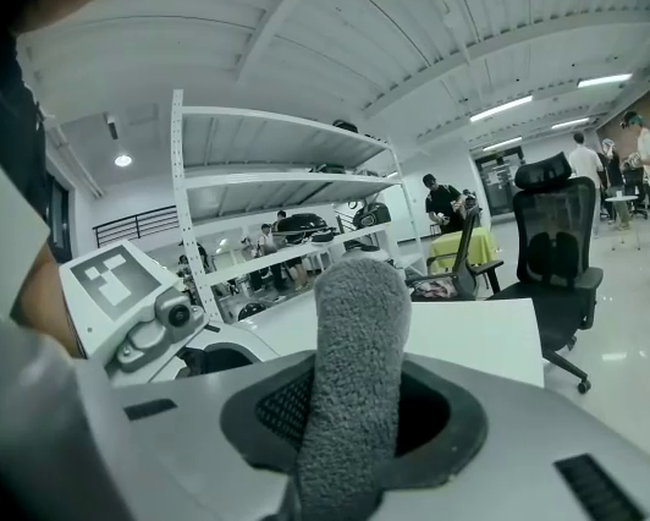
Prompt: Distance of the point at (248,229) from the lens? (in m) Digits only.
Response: 6.71

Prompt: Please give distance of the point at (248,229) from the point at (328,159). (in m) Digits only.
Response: 5.67

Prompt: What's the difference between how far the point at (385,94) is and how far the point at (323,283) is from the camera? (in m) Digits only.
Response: 1.96

